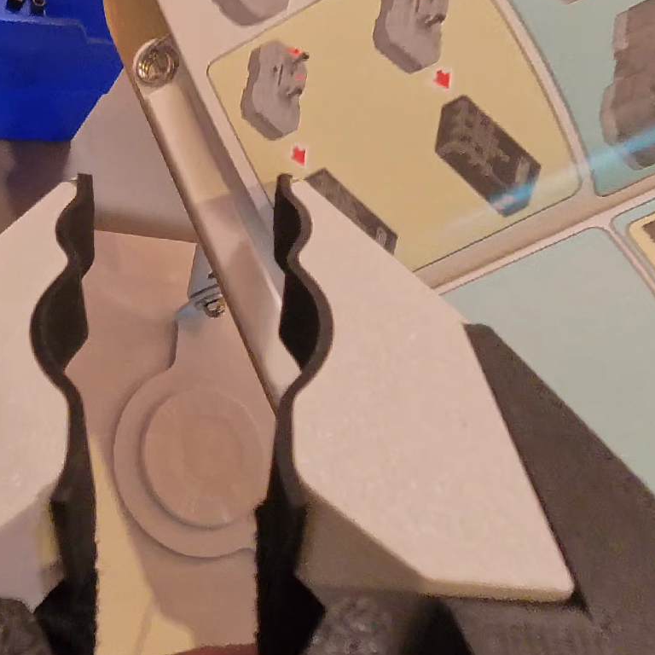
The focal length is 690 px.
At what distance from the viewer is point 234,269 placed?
0.158 metres

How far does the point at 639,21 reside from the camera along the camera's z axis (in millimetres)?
145

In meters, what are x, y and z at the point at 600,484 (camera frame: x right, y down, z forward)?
(0.027, 0.015, 0.082)

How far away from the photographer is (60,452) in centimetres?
7.2

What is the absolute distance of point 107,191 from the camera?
1.138ft

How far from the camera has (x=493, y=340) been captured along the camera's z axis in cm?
9.8

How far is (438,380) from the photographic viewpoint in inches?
3.56

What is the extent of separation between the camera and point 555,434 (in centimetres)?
8.7

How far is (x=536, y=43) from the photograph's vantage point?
0.146m

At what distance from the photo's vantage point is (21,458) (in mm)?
70
